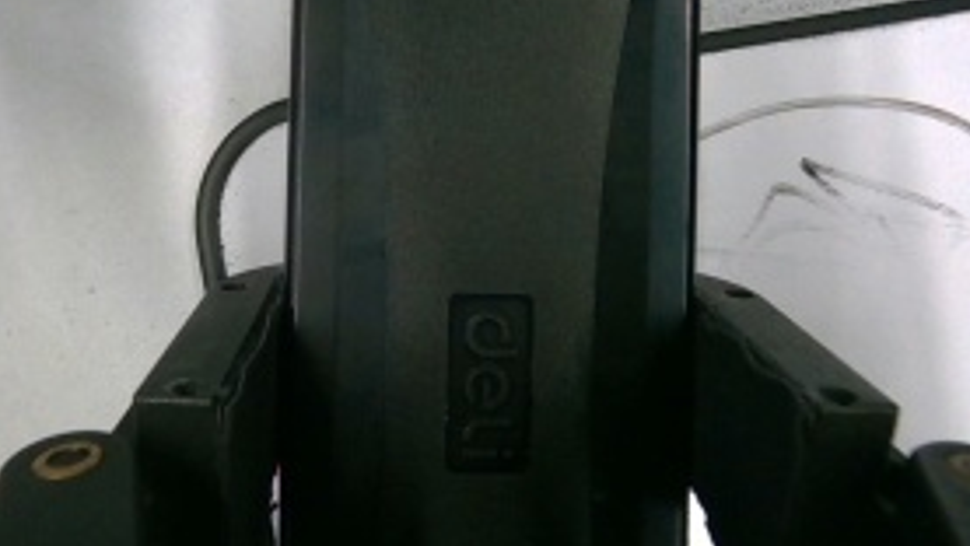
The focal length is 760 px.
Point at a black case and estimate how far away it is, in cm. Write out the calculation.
Location: (485, 421)
Edge pixels: (291, 272), (687, 280)
Apparent span = sqrt((687 - 291)**2 + (280 - 272)**2) = 396 px
Physical span ~ 4.1 cm
Distance = focal length * physical span / apparent span = 760 * 4.1 / 396 = 7.9 cm
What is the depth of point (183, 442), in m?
0.062
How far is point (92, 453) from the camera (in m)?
0.061
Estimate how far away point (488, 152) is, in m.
0.078
